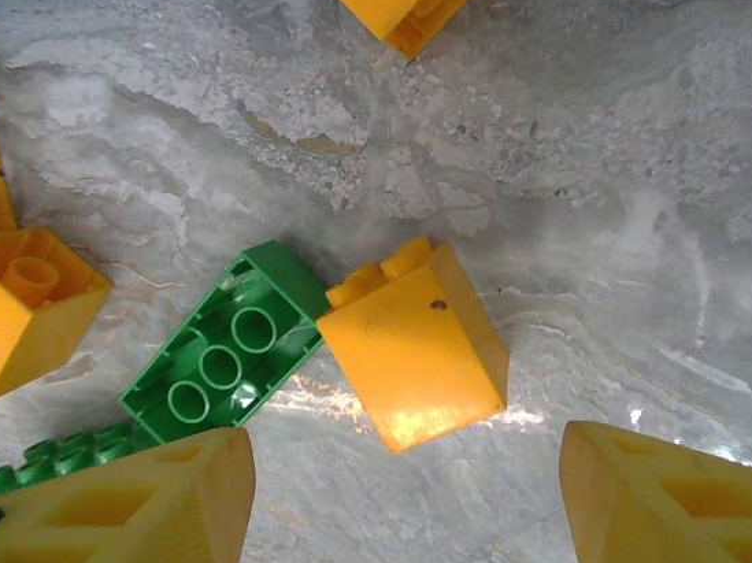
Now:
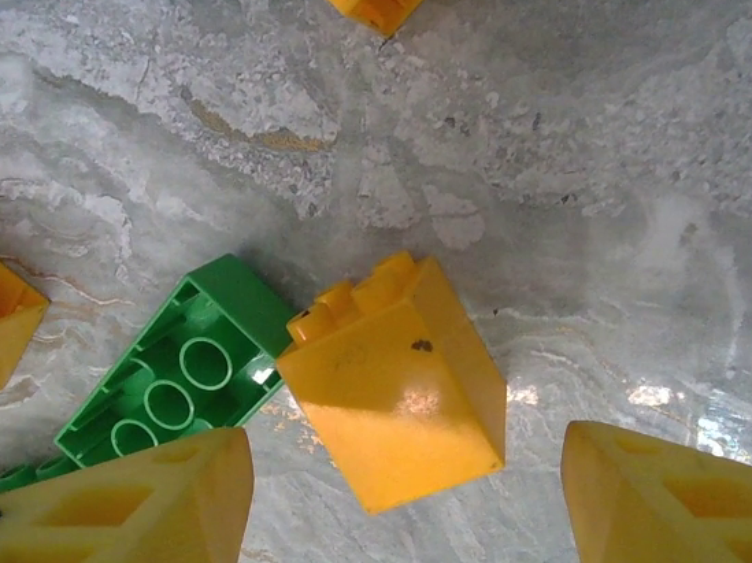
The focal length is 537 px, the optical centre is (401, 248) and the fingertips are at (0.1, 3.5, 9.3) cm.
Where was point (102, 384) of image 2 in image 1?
[161, 351]
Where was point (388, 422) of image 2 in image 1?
[410, 371]
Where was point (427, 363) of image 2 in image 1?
[442, 320]
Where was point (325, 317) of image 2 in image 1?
[357, 285]
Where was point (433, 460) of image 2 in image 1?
[448, 405]
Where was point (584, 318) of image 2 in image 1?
[574, 295]
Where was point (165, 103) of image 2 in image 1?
[222, 114]
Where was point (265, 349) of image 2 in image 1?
[306, 314]
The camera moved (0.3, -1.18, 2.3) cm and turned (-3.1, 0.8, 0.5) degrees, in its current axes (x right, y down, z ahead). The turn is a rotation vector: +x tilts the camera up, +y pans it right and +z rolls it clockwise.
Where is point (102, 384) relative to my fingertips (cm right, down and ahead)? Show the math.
Match in image 1: (161, 351)
Lens distortion: small
With the camera's turn undone = (161, 351) rotated by (3.1, -0.8, -0.5) degrees = (155, 324)
Disparity in y = 324 − 384 = -60 px
Pixels from centre = 324 − 248 = 76 px
Depth = (focal length × move down − pixels from centre × move ahead) / disparity = (537 × (-1.18) − 76 × 2.3) / (-60) = (-633.66 − 174.8) / (-60) = -808.46 / (-60) = 13.5 cm
Right of the camera = (x − centre x) × depth / focal length = (102 − 401) × 13.5 / 537 = -7.5 cm
Down from the camera = (y − centre y) × depth / focal length = (384 − 248) × 13.5 / 537 = 3.4 cm
From the fingertips = (right, down, depth) − fingertips = (-7.5, 3.4, 13.5) − (0.1, 3.5, 9.3) = (-7.6, -0.1, 4.2) cm
Would the fingertips close on that exact spot? no
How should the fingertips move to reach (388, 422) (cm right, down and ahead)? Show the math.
Match in image 1: (410, 371)
Lens distortion: small
With the camera's turn undone = (410, 371) rotated by (3.1, -0.8, -0.5) degrees = (403, 341)
Disparity in y = 341 − 422 = -81 px
Pixels from centre = 341 − 248 = 93 px
Depth = (focal length × move down − pixels from centre × move ahead) / disparity = (537 × (-1.18) − 93 × 2.3) / (-81) = (-633.66 − 213.9) / (-81) = -847.56 / (-81) = 10.5 cm
Right of the camera = (x − centre x) × depth / focal length = (388 − 401) × 10.5 / 537 = -0.3 cm
Down from the camera = (y − centre y) × depth / focal length = (422 − 248) × 10.5 / 537 = 3.4 cm
From the fingertips = (right, down, depth) − fingertips = (-0.3, 3.4, 10.5) − (0.1, 3.5, 9.3) = (-0.4, -0.1, 1.2) cm
Would the fingertips close on that exact spot? maybe
